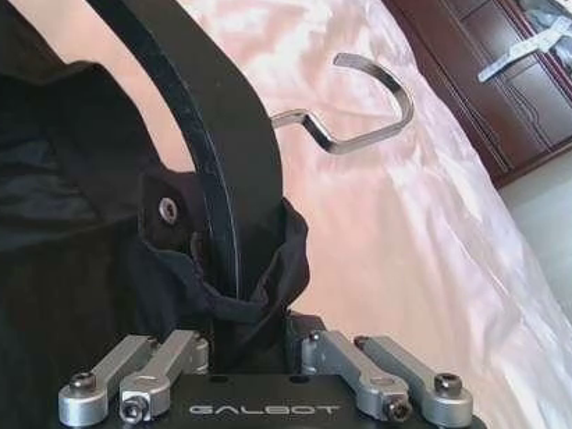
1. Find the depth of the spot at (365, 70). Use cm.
About 95 centimeters.
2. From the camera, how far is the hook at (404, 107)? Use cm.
About 95 centimeters.
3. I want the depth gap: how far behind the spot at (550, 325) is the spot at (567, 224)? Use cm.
About 194 centimeters.
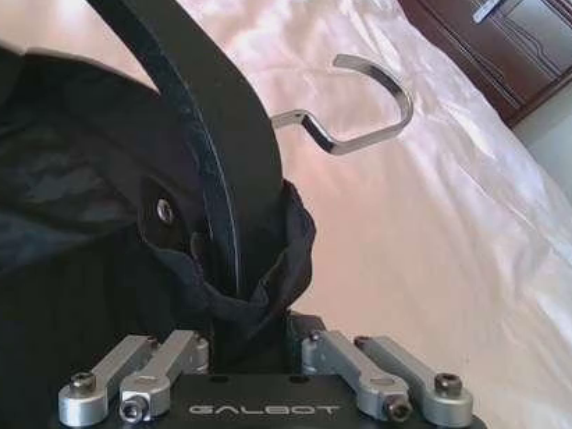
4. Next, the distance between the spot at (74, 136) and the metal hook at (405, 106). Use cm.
About 60 centimeters.
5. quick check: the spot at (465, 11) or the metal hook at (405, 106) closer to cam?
The metal hook at (405, 106).
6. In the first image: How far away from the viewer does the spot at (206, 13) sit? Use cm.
About 56 centimeters.
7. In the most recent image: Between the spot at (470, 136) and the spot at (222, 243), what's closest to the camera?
The spot at (222, 243).
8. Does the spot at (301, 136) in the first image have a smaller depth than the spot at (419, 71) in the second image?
Yes.
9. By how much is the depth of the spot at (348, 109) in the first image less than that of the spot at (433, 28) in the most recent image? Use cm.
193 centimeters.
